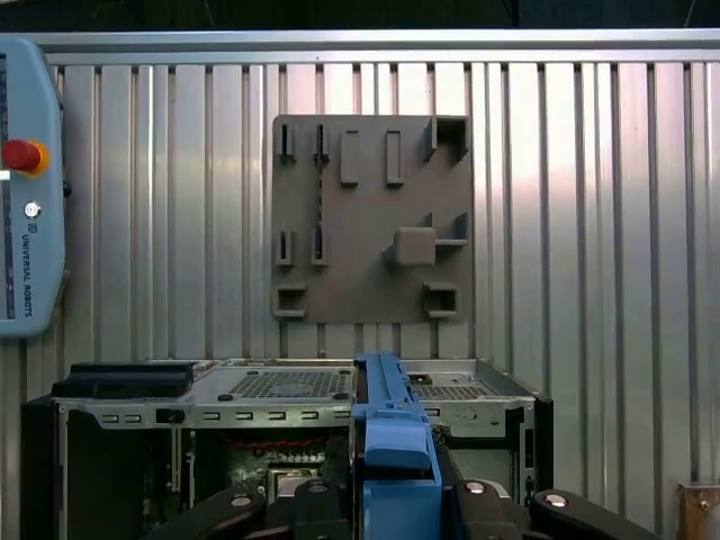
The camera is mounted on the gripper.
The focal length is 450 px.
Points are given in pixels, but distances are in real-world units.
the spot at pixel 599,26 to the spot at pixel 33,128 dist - 1.489 metres
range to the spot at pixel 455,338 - 0.468 metres
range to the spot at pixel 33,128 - 0.426 metres
